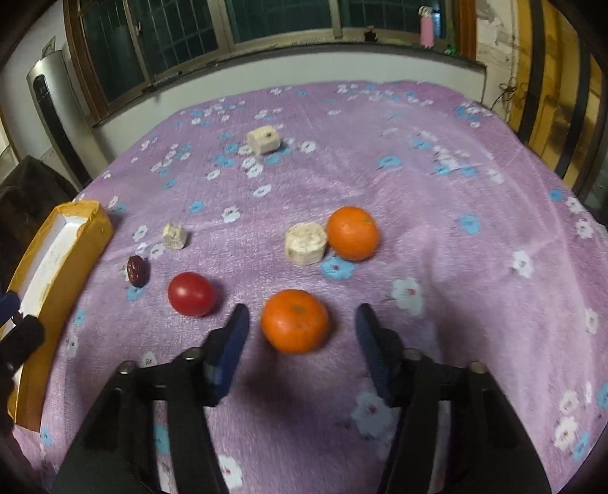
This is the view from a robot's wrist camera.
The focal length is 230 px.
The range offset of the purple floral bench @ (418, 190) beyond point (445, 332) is 54mm.
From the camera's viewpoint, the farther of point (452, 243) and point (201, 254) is point (201, 254).
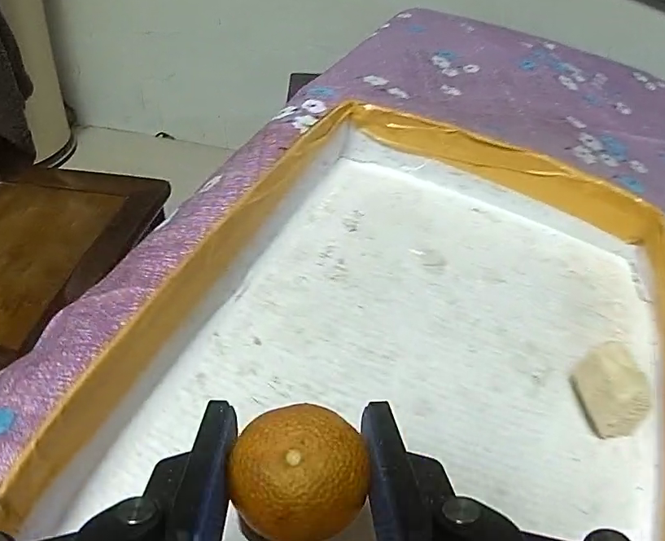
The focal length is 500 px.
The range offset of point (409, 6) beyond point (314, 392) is 1030mm.
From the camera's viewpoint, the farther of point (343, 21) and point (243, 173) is point (343, 21).
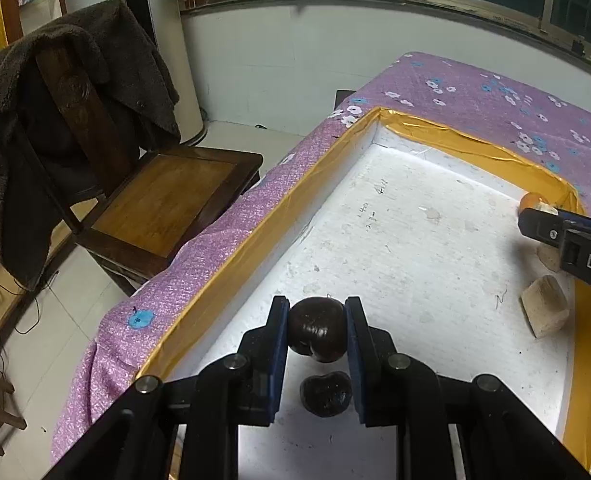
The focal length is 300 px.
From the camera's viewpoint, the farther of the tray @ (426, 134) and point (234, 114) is point (234, 114).
